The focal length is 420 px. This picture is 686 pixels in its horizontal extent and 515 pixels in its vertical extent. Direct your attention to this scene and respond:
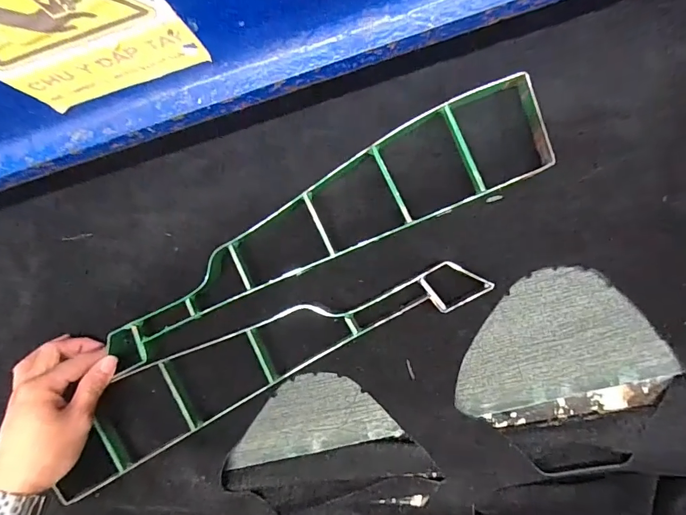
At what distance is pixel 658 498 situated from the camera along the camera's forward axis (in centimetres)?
38.2

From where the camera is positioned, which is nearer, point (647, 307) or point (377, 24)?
point (377, 24)

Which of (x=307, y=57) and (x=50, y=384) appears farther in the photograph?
(x=50, y=384)

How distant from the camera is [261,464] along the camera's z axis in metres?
0.449

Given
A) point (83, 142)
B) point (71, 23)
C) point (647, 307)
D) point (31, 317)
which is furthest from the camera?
point (31, 317)

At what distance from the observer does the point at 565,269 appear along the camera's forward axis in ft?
1.316

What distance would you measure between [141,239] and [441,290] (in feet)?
1.034

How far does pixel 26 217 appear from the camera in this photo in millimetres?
460

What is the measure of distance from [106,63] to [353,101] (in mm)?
223

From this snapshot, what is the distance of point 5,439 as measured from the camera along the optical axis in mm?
364

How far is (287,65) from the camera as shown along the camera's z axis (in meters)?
0.324

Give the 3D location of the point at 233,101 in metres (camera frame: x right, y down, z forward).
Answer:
(-0.088, -0.125, 0.338)

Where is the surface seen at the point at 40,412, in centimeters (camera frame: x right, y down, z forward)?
(-26.6, 13.6, 37.3)

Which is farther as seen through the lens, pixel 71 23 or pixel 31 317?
pixel 31 317

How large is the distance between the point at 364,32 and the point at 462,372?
31.3 cm

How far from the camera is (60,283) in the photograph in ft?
1.540

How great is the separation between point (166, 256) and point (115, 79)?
191mm

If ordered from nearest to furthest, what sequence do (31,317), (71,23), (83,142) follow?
(71,23) → (83,142) → (31,317)

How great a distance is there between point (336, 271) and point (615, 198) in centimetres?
27.4

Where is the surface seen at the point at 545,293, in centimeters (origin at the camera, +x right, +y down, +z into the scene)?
(19.4, 3.4, 40.4)

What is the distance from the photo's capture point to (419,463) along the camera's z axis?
1.396ft

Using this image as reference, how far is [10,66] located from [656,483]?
604 millimetres

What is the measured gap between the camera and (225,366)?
1.439 ft
